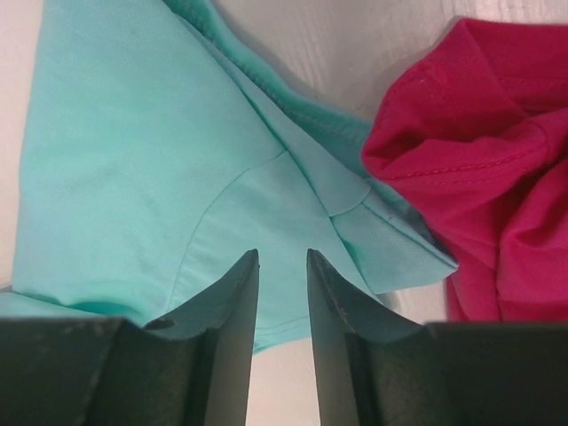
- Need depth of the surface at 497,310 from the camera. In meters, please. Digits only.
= 0.172
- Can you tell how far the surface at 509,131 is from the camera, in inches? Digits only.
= 4.7
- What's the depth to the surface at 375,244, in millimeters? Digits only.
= 167
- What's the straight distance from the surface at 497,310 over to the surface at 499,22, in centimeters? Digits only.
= 13.0
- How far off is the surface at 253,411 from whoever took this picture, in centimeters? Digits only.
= 36.5
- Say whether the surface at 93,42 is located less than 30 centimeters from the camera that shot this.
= yes
